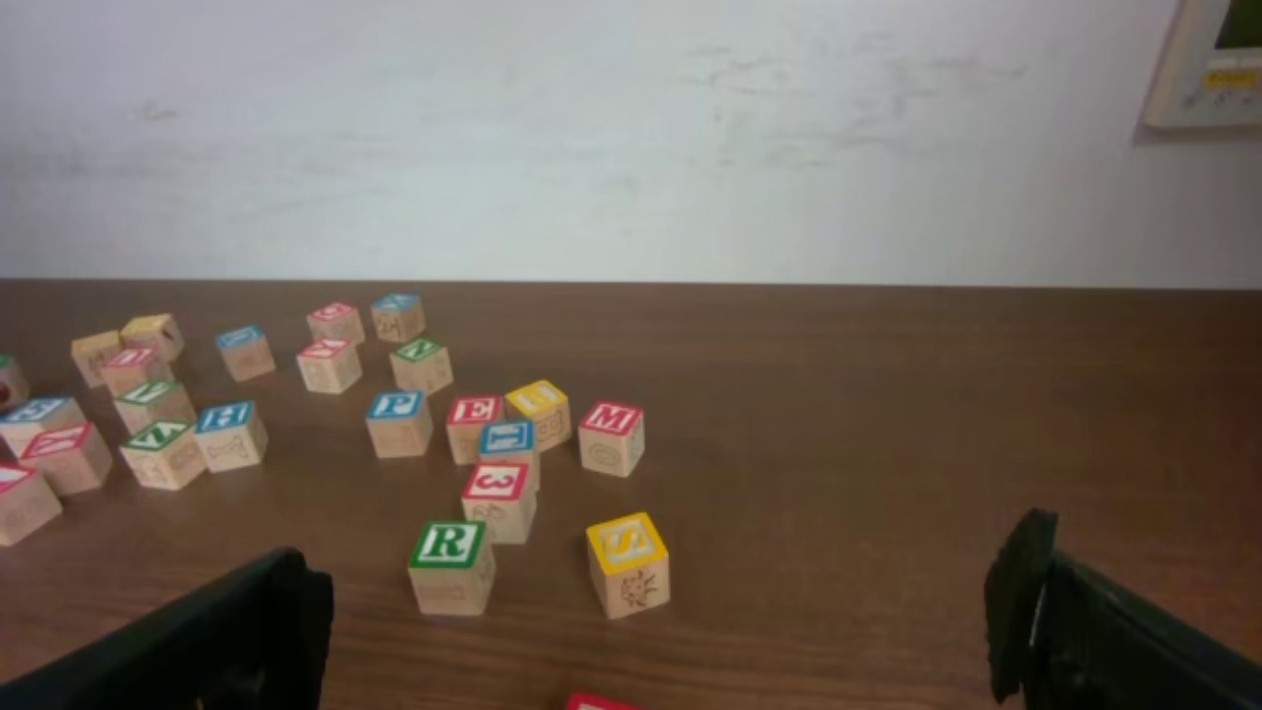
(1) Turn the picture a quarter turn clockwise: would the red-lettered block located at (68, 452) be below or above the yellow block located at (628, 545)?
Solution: Above.
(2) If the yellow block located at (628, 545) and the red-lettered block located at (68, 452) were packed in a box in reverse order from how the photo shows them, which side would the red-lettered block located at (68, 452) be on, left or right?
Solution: Right.
